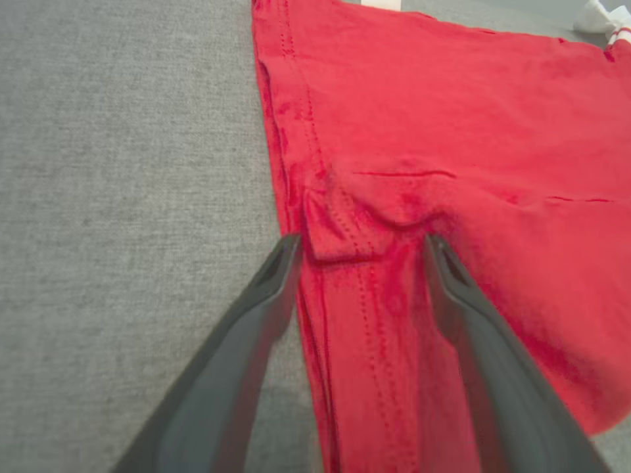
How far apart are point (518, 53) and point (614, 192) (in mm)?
107

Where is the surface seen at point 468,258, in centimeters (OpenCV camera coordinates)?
(4.9, 0.7, 9.9)

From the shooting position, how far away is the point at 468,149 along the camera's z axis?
14.3 centimetres

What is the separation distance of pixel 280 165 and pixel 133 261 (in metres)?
0.058

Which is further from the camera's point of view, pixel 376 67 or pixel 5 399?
pixel 376 67

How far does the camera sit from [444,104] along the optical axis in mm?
153

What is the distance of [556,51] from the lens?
194 mm

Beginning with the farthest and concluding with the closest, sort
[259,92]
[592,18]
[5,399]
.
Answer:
[592,18] > [259,92] > [5,399]

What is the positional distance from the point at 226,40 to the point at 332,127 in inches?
2.87

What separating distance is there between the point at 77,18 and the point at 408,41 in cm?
16.4

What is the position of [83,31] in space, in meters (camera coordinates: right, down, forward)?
(-0.104, -0.092, 0.147)

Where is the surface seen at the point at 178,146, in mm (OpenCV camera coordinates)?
(-50, -34, 124)

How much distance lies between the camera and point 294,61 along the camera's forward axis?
0.493ft

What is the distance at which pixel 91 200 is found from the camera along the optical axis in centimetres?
11.1

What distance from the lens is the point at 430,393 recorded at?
94mm

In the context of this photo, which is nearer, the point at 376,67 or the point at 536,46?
the point at 376,67

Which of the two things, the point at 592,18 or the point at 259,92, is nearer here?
the point at 259,92

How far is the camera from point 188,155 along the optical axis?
4.81 inches

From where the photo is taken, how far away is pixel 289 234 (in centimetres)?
10.2

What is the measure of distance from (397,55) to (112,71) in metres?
0.134

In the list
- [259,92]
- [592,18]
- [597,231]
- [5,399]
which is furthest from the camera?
[592,18]

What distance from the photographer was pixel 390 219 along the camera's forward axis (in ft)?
0.330
